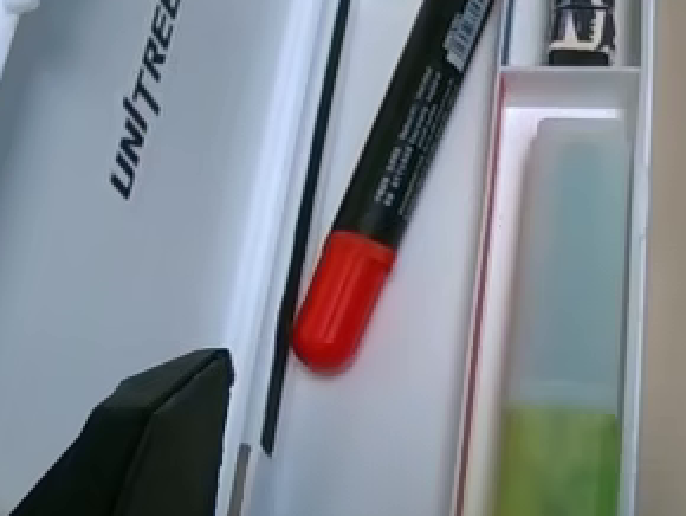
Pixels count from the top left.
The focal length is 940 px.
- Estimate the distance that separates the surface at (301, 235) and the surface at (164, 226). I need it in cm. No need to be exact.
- 4 cm
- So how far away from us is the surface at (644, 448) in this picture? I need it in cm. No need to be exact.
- 21 cm
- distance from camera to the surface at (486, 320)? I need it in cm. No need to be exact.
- 23 cm
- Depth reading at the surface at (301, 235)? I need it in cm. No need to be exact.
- 24 cm
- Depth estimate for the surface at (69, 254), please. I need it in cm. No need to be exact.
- 18 cm
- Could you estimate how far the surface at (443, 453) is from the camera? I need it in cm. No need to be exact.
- 21 cm
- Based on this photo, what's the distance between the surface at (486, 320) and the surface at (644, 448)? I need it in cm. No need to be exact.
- 5 cm
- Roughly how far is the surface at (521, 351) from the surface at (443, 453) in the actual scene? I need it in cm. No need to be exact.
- 3 cm
